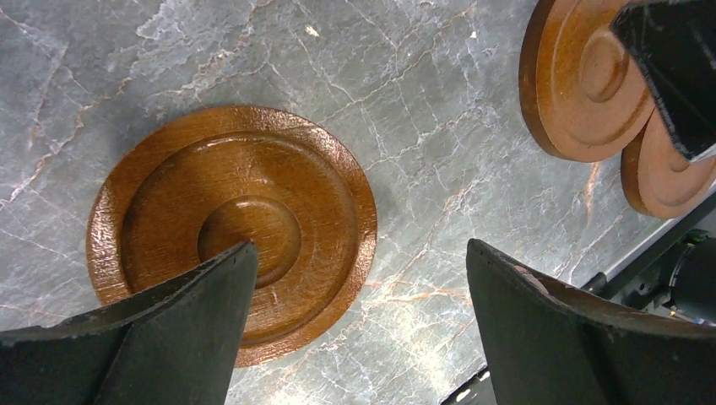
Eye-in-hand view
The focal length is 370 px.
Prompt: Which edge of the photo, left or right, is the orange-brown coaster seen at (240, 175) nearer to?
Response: left

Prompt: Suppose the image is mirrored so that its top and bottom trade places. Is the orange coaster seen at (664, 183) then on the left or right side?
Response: right

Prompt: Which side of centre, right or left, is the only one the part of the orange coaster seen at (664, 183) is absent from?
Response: left

